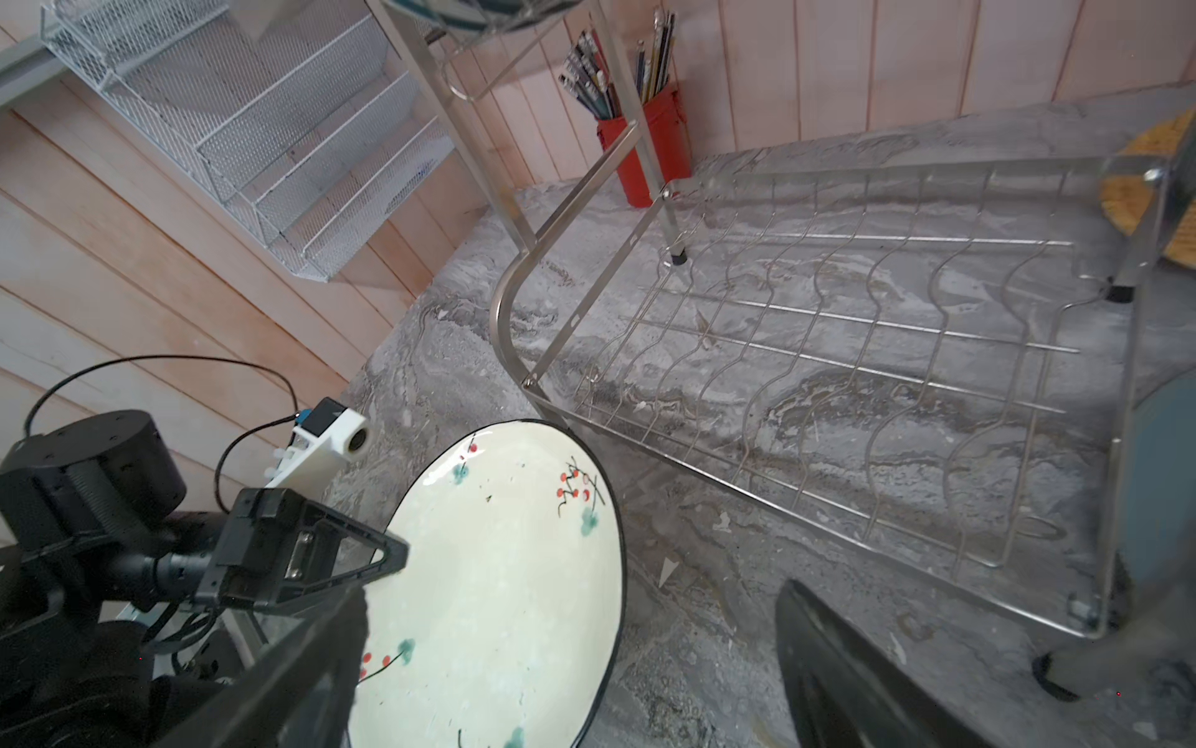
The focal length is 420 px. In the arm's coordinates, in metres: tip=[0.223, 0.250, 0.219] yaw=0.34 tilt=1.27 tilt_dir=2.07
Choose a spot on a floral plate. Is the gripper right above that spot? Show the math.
Floral plate: pixel (499, 583)
Spot straight below the gripper: (733, 715)
Error right in the image ≈ -0.105 m
Error up in the image ≈ 0.056 m
Image right, in the arm's axes = (cos(yaw), sin(yaw)) = (cos(0.34), sin(0.34)) = (0.943, 0.333)
Image up, in the arm's axes = (-sin(yaw), cos(yaw)) = (-0.333, 0.943)
Move = error right * image right + error up * image up = -0.105 * (0.943, 0.333) + 0.056 * (-0.333, 0.943) = (-0.118, 0.018) m
Goal = tip + move = (0.223, 0.250) + (-0.118, 0.018) = (0.105, 0.268) m
Length of the move = sqrt((-0.118)^2 + 0.018^2) = 0.119 m
Lined up (within 0.02 m)? 0.119 >= 0.02, so no
